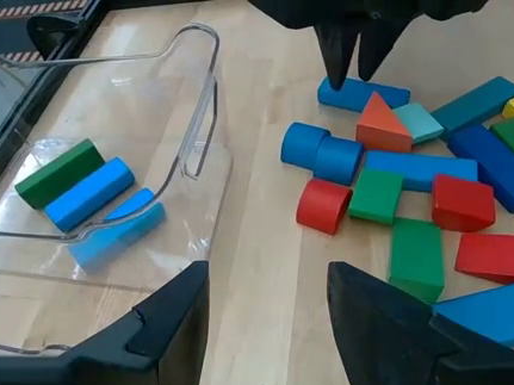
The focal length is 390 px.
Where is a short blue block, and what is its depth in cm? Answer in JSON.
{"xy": [99, 188], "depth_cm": 31.5}
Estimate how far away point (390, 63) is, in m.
0.36
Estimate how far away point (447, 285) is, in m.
0.24
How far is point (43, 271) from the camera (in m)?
0.30
